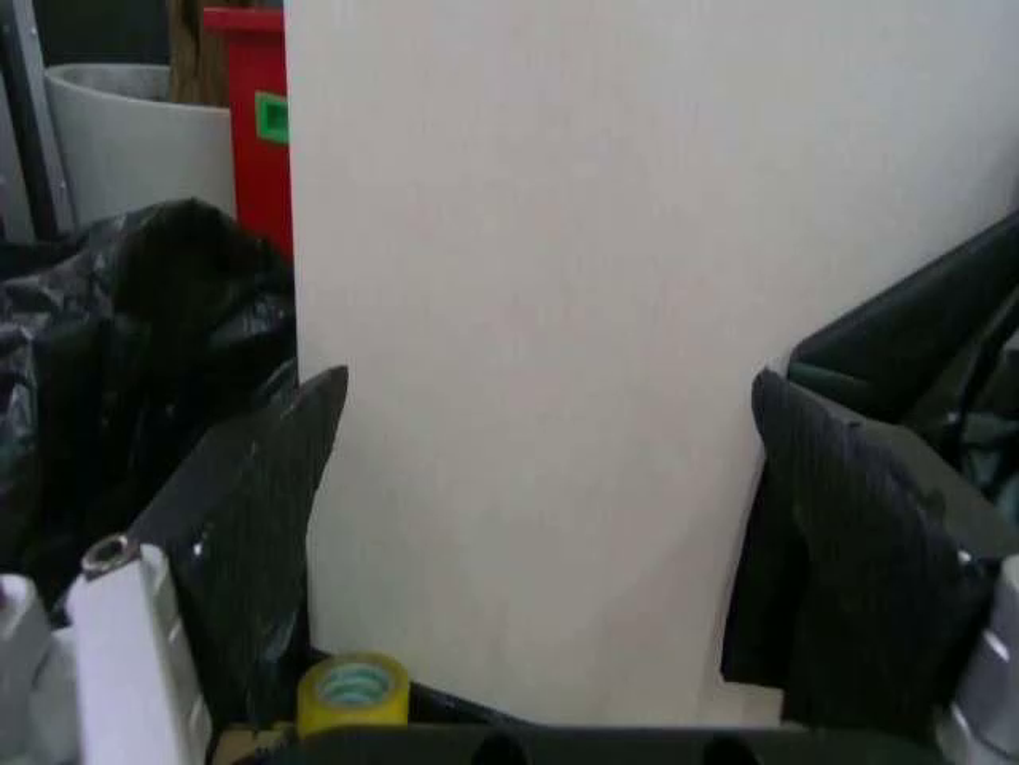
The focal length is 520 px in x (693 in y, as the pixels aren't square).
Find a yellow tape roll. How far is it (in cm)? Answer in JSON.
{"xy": [352, 689], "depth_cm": 58.7}
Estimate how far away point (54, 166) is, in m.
0.733
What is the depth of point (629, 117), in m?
0.407
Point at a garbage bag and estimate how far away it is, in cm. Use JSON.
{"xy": [147, 325], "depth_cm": 44.9}
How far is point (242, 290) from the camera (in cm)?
53.6
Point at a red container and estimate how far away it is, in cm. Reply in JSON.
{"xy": [252, 32], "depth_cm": 59.1}
